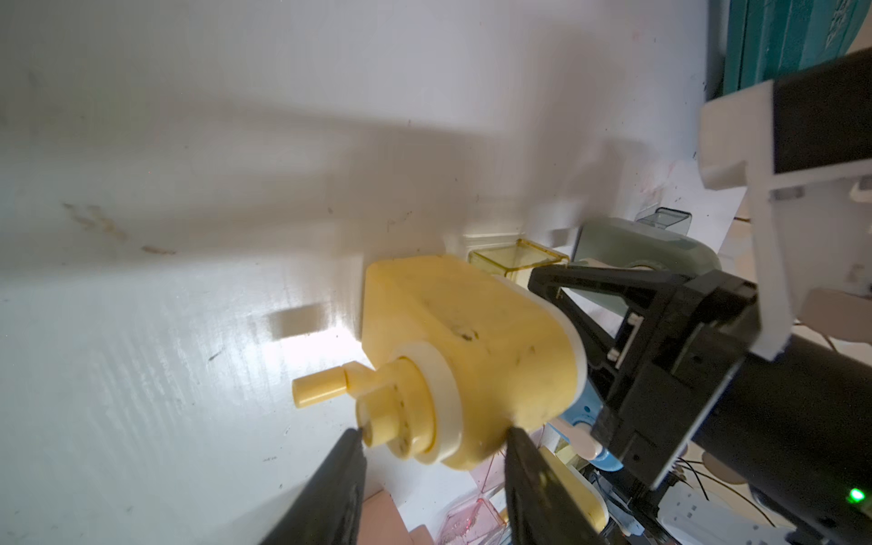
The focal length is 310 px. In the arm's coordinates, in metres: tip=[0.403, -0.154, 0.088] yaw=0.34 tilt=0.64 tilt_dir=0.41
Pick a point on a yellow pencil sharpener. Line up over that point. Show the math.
Yellow pencil sharpener: pixel (471, 339)
Where the gripper would land: (434, 444)
Offset right in the picture ≈ 0.018 m
Offset up in the picture ≈ 0.027 m
Picture right, in the arm's axes = (cos(yaw), sin(yaw)) = (cos(0.34), sin(0.34)) = (0.943, 0.333)
Picture up, in the arm's axes = (-sin(yaw), cos(yaw)) = (-0.333, 0.943)
Move = offset right * picture right + offset up * picture up = 0.018 * (0.943, 0.333) + 0.027 * (-0.333, 0.943) = (0.008, 0.031) m
Goal = tip + move = (0.403, -0.154) + (0.008, 0.031) = (0.411, -0.123) m
Distance to move = sqrt(0.008^2 + 0.031^2) = 0.032 m
Lined up before moving (within 0.02 m)? 0.032 >= 0.02, so no
